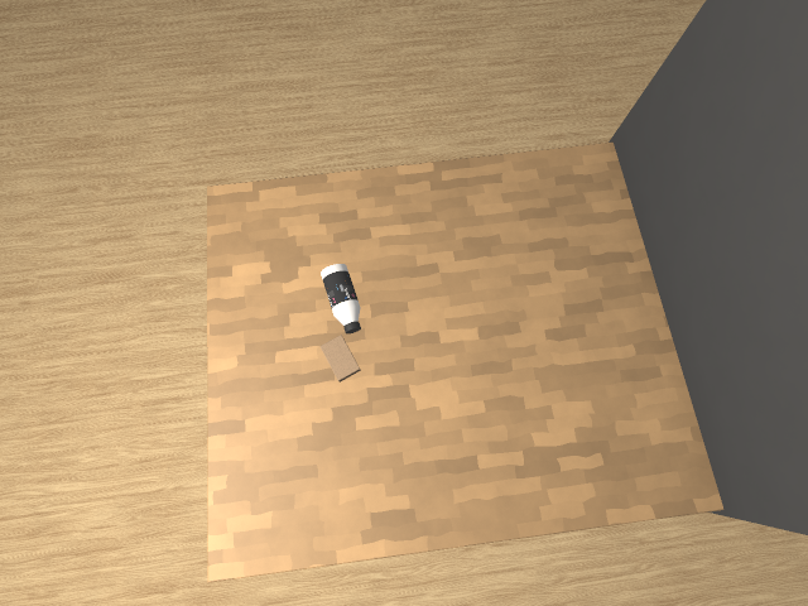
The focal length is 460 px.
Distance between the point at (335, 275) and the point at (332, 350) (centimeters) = 13.8
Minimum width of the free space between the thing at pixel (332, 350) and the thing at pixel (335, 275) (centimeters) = 0.8
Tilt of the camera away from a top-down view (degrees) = 17
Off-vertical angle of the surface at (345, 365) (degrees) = 90
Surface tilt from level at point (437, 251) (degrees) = 0
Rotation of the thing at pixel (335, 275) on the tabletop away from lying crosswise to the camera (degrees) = 71
